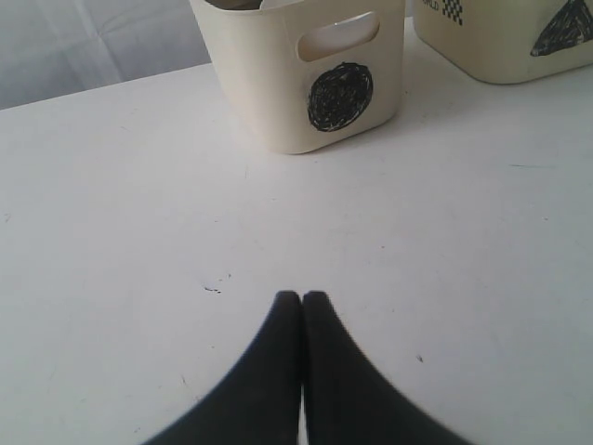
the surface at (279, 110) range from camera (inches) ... 16.5
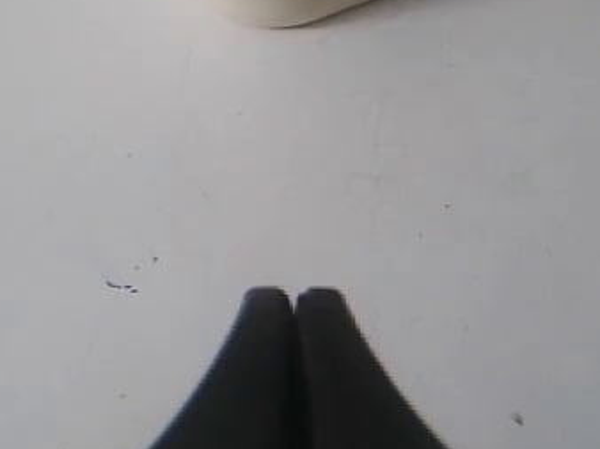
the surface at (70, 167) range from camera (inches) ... 15.3
